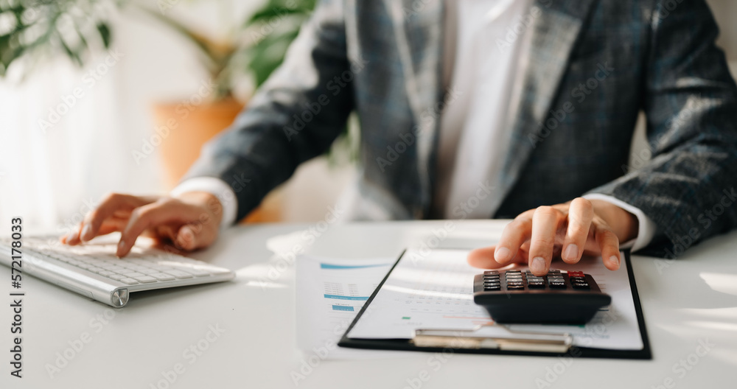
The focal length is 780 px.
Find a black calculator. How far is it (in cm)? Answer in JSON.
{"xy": [538, 296], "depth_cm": 57.3}
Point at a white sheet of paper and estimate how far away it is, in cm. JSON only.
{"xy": [455, 304], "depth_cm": 62.9}
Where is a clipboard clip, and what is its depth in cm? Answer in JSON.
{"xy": [495, 340], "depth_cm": 56.3}
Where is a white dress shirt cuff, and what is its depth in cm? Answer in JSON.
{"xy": [641, 218], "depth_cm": 78.6}
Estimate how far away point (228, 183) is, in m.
0.985
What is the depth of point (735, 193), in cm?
86.6
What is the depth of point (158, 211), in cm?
84.0
